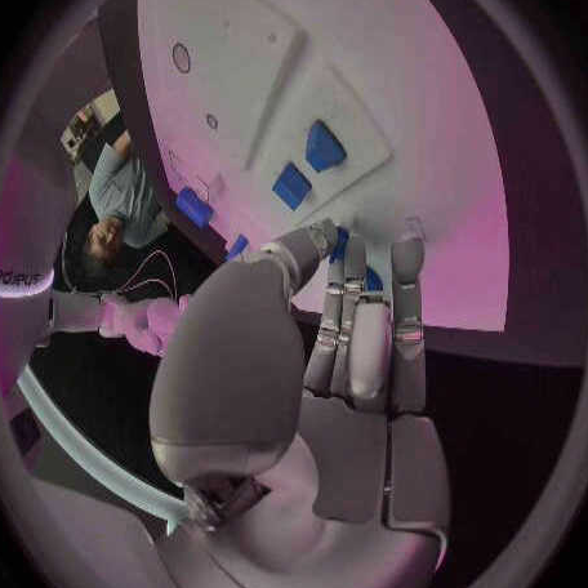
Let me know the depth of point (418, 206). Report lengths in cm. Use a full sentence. Point (418, 206) is at a depth of 8.8 cm.
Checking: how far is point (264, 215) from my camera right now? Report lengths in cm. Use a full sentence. In this image, the depth of point (264, 215) is roughly 19.1 cm.
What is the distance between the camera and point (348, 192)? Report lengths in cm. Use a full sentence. The distance between the camera and point (348, 192) comes out to 11.2 cm.
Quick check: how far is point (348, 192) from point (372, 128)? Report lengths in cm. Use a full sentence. Measured in 3D, the distance from point (348, 192) to point (372, 128) is 4.6 cm.
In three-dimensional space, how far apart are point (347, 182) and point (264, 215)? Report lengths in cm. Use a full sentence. As the crow flies, point (347, 182) to point (264, 215) is 11.5 cm.
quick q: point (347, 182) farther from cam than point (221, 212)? No
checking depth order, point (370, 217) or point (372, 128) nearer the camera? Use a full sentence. Between point (372, 128) and point (370, 217), the nearer to the camera turns out to be point (372, 128).
